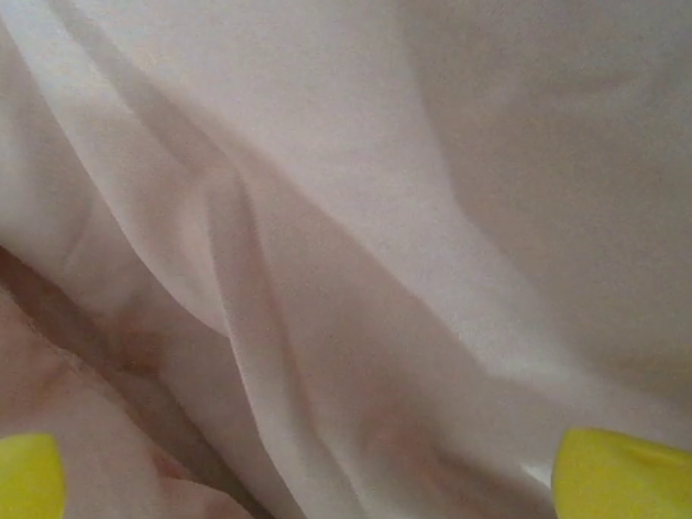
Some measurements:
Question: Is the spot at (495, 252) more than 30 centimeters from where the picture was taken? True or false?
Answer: False.

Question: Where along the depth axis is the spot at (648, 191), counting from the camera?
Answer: 11.0 centimeters.

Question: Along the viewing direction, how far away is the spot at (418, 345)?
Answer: 14.3 centimeters.

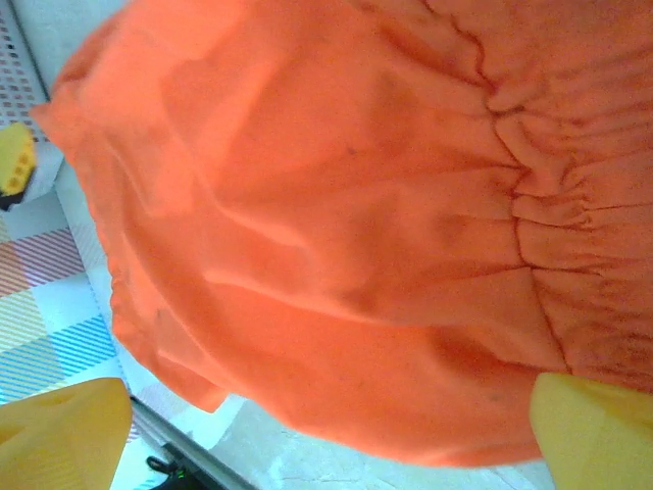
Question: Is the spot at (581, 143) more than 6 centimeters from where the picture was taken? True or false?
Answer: True.

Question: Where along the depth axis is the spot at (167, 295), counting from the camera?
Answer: 29.2 centimeters.

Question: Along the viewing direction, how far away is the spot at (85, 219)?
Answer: 56.1 centimeters.

